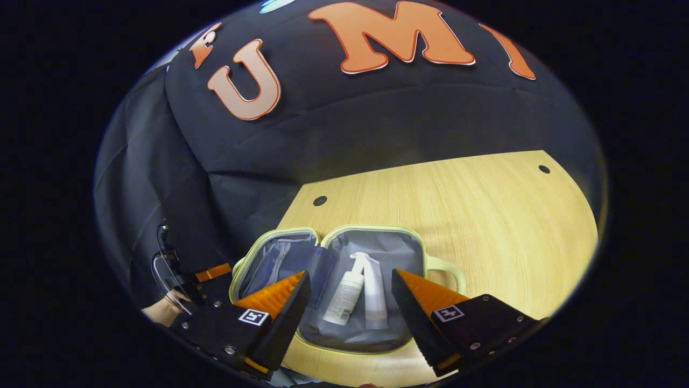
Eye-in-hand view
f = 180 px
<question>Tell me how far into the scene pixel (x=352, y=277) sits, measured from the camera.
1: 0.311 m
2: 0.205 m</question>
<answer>1</answer>
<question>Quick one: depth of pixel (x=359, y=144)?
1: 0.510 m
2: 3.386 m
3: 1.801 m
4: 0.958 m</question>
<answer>1</answer>
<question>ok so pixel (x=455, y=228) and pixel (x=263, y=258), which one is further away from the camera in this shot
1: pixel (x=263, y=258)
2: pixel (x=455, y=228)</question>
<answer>1</answer>
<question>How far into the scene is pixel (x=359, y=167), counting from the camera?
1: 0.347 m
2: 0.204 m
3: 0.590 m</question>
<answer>3</answer>
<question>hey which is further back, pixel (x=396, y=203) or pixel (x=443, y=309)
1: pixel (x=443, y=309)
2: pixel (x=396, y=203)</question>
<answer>2</answer>
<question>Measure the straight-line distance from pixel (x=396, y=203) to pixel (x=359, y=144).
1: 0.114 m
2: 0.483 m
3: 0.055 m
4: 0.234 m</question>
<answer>4</answer>
